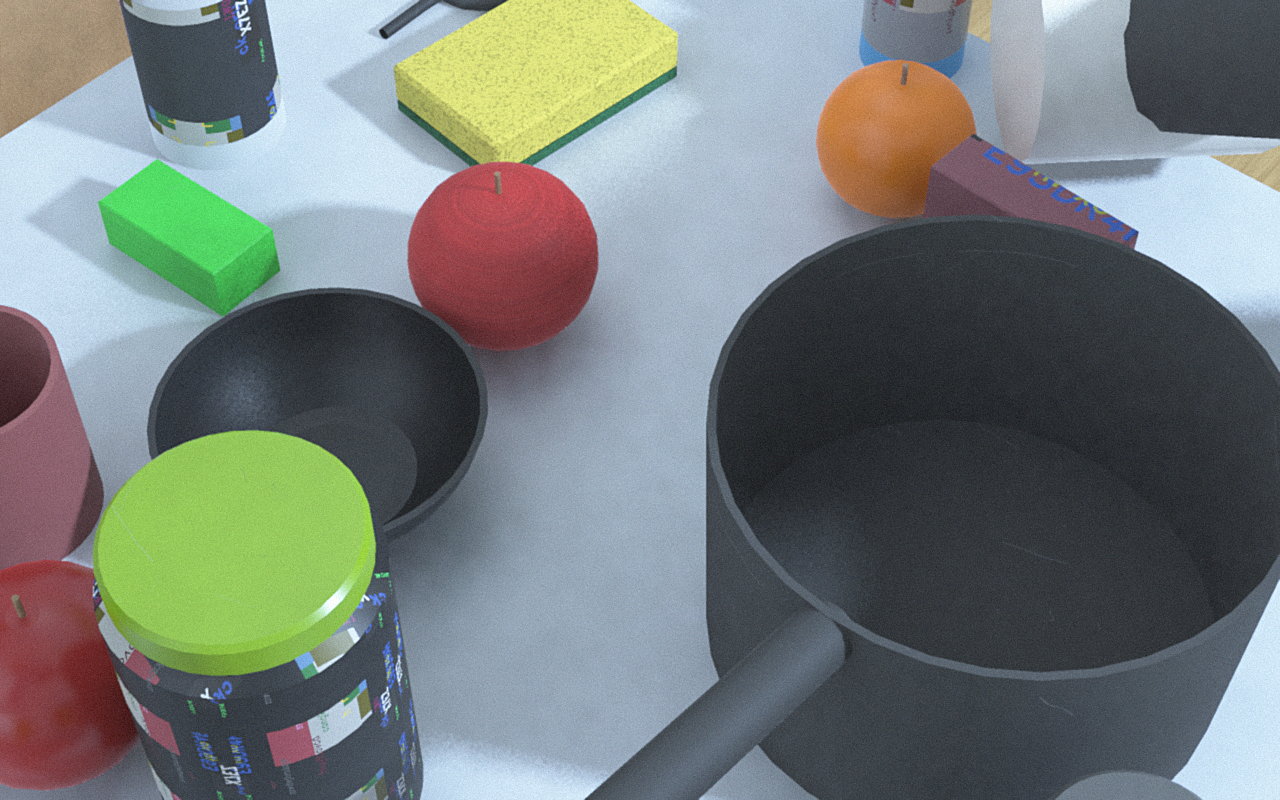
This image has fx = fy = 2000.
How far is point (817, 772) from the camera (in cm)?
69.4
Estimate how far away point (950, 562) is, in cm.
76.8
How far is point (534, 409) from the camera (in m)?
0.823
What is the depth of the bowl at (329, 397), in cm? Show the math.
Actual size ≈ 12.5 cm
Edge pixels: (185, 346), (476, 450)
Apparent size = √((476 - 185)² + (450 - 346)²) = 309 px
Depth = focal length · actual size / apparent size = 2000 · 12.5 / 309 = 80.9 cm
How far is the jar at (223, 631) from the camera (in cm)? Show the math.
Actual size ≈ 8.6 cm
Edge pixels: (108, 650), (396, 604)
Apparent size = √((396 - 108)² + (650 - 604)²) = 292 px
Depth = focal length · actual size / apparent size = 2000 · 8.6 / 292 = 58.9 cm
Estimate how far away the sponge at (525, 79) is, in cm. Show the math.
Actual size ≈ 11.9 cm
Edge pixels: (430, 134), (646, 11)
Apparent size = √((646 - 430)² + (134 - 11)²) = 249 px
Depth = focal length · actual size / apparent size = 2000 · 11.9 / 249 = 95.6 cm
